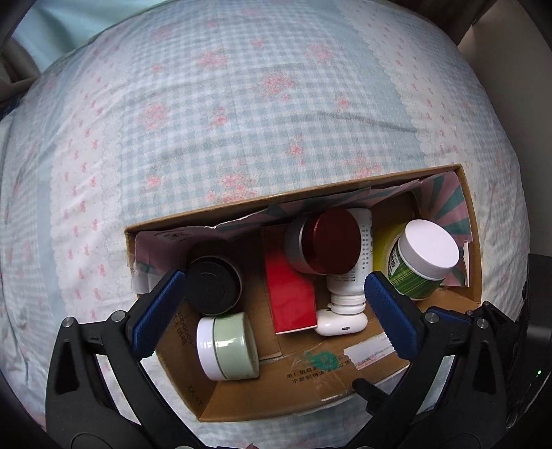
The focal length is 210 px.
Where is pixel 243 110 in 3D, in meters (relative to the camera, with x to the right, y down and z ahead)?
(-0.040, -0.124, 0.238)

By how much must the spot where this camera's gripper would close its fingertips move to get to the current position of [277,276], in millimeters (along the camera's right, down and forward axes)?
(2, 22, 49)

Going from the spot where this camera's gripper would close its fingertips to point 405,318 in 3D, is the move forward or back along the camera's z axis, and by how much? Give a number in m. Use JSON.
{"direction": "back", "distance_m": 0.063}

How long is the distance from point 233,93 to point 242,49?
95 millimetres

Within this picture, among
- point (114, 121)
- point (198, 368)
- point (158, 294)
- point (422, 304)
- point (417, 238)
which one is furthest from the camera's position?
point (114, 121)

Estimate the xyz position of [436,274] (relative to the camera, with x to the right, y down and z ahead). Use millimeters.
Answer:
(145, 56, 146)

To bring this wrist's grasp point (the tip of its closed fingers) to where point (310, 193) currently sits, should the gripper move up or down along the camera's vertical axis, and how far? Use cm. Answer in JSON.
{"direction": "up", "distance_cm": 4.7}

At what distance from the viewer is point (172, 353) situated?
12.3 cm

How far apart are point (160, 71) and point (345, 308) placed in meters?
0.400

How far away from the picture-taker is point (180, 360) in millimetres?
126

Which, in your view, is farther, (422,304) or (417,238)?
(422,304)

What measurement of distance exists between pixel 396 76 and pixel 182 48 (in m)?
0.366

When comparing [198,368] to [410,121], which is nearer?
[198,368]

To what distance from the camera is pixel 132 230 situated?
0.122m

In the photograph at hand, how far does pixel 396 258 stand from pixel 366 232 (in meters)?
0.041

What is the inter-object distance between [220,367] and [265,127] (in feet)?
0.829

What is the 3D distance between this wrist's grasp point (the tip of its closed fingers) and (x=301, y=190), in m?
0.051

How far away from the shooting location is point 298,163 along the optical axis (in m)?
0.237

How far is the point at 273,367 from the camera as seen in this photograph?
17.6 cm

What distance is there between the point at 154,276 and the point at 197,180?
0.122 metres

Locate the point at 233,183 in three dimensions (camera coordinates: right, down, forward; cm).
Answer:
(-4.6, -3.1, 22.8)

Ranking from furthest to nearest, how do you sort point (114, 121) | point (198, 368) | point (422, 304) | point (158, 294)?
point (114, 121) > point (422, 304) > point (198, 368) > point (158, 294)

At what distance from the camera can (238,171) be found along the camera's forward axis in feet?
0.753

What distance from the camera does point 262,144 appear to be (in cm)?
23.5

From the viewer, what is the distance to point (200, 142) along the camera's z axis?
229mm

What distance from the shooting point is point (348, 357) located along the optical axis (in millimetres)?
161

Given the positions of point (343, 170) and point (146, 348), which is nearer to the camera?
point (146, 348)
